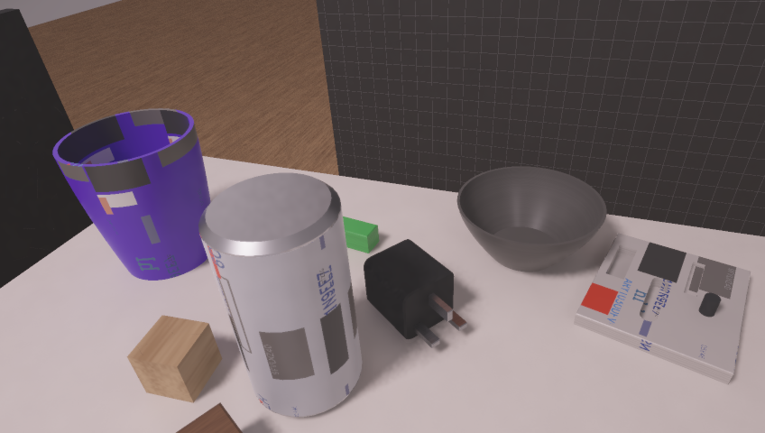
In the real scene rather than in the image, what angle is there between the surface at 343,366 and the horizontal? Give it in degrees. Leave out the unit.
90
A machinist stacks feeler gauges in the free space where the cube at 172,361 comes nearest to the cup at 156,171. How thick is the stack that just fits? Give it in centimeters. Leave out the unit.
7.2
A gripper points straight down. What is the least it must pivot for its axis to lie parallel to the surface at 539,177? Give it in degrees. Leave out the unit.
20
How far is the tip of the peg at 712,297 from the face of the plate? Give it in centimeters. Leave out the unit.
1.2
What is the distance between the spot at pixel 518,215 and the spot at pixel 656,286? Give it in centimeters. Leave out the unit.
11.1
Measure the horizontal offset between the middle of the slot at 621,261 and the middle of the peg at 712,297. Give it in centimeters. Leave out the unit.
6.0
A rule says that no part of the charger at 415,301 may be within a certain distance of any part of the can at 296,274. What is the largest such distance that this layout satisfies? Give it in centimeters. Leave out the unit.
2.7
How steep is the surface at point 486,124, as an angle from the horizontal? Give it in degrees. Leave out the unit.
90
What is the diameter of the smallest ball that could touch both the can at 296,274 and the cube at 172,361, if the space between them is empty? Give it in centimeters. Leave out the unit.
2.5
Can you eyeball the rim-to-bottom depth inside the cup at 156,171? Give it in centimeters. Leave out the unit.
10.2
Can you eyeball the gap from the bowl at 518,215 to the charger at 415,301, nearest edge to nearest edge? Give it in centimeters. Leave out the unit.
3.6
